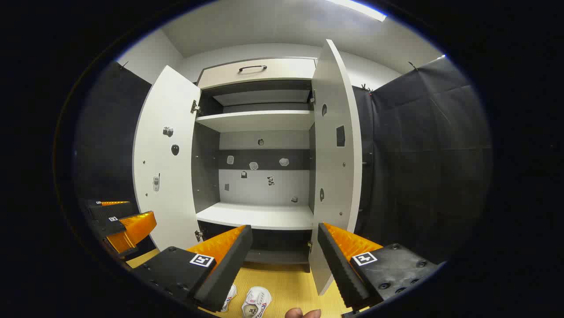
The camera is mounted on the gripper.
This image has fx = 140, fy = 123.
Question: distance from camera to pixel [269, 193]?
Answer: approx. 740 mm

Question: Which one is more distant from the lens: pixel [165, 150] or pixel [212, 79]?
Answer: pixel [212, 79]

Question: How far away does pixel [309, 217] sit from the point where this was shot?
Answer: approx. 535 mm

